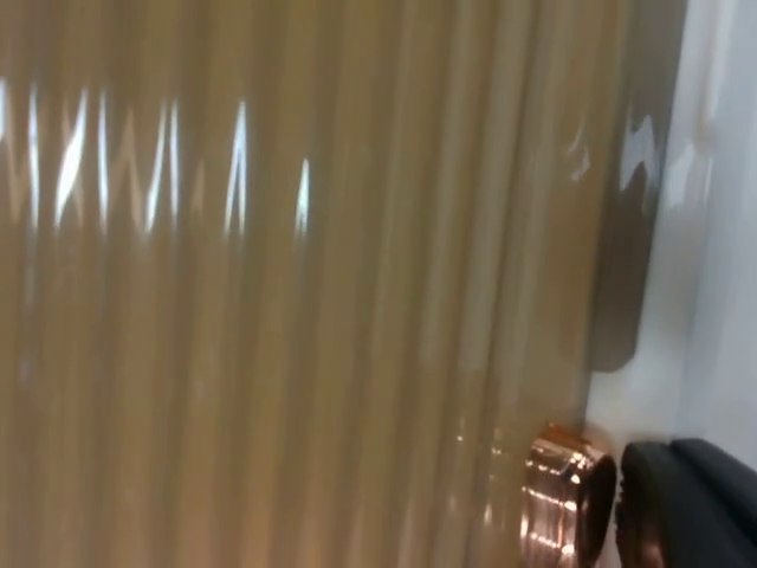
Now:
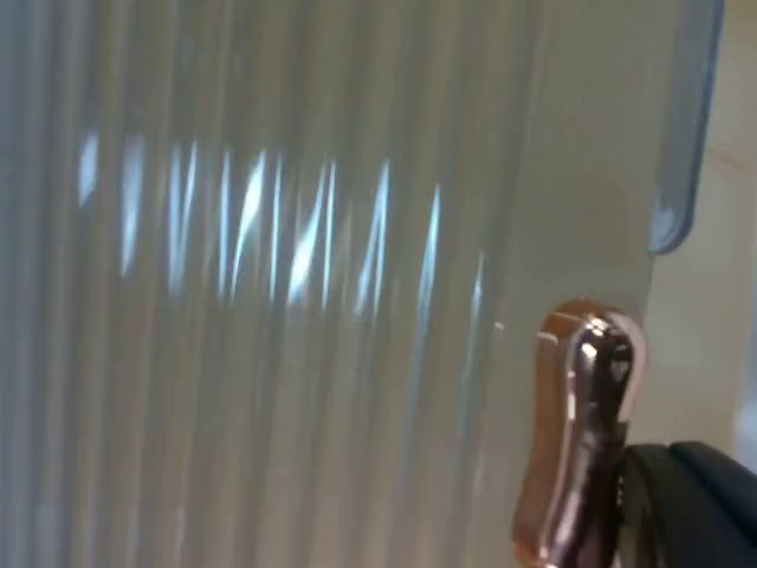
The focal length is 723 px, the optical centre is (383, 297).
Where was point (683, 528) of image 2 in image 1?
on the gripper
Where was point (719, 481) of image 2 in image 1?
on the gripper
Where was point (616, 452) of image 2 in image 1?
on the gripper
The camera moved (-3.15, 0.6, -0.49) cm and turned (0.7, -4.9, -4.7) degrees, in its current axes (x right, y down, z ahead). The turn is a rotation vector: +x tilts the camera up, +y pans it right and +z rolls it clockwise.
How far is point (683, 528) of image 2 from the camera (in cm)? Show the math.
Match in image 1: it moves with the camera, so can't triangulate
Estimated depth ≈ 9.0 cm
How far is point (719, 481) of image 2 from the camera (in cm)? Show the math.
Match in image 1: it moves with the camera, so can't triangulate
Estimated depth ≈ 10.2 cm
